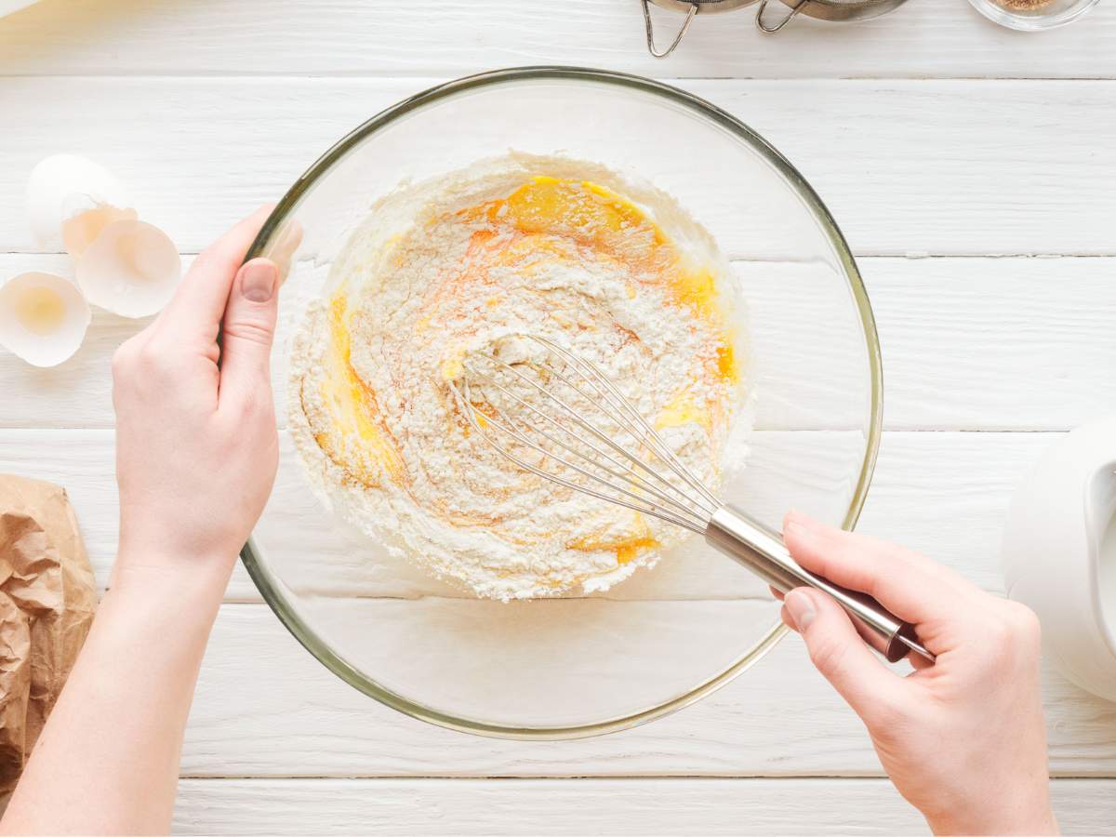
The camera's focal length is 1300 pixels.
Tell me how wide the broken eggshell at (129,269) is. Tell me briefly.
It's about 4.5 cm across.
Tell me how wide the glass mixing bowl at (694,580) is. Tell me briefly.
It's about 27.0 cm across.
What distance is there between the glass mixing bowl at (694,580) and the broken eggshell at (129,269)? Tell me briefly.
The distance is about 27.7 cm.
